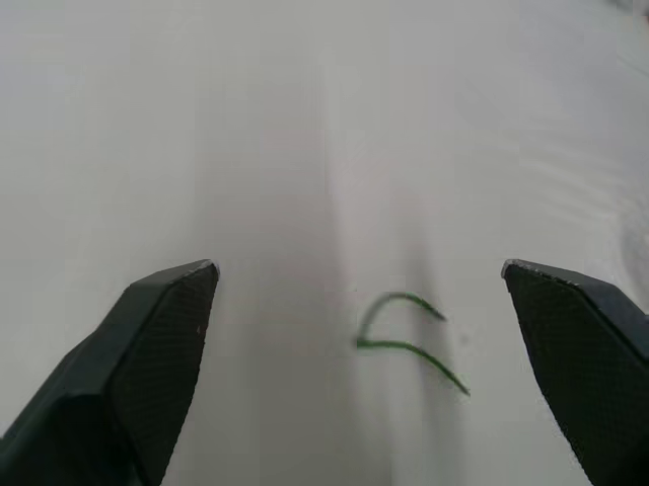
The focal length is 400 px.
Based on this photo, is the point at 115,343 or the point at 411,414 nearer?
the point at 115,343

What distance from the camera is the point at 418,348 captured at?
5.62 inches

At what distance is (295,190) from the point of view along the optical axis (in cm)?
15.3

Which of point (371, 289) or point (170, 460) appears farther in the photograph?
point (371, 289)

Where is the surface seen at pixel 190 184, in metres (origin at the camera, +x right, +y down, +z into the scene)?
(-0.046, -0.020, 0.134)

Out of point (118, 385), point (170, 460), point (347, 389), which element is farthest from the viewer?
point (347, 389)

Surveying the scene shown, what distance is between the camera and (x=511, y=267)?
0.323 feet

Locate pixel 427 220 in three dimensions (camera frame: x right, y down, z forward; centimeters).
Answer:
(4.4, -1.0, 17.2)

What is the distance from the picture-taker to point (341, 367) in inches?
4.98

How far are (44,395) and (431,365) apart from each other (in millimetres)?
119

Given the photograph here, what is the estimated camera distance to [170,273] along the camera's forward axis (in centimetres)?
8.2

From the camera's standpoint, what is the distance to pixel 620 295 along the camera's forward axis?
71mm

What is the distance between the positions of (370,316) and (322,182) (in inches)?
2.22

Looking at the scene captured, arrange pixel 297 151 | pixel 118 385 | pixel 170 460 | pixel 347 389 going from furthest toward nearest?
pixel 297 151 → pixel 347 389 → pixel 170 460 → pixel 118 385

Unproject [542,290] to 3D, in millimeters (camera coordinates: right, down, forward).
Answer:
(45, 10, 83)

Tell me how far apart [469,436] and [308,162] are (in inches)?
4.58

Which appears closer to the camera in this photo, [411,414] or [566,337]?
[566,337]

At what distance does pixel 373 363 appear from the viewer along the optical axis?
132 mm

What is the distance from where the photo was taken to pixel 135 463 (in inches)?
2.39

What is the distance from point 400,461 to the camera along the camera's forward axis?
12.2 cm

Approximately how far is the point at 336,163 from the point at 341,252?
0.04m

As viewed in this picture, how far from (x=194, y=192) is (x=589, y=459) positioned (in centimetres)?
12.3
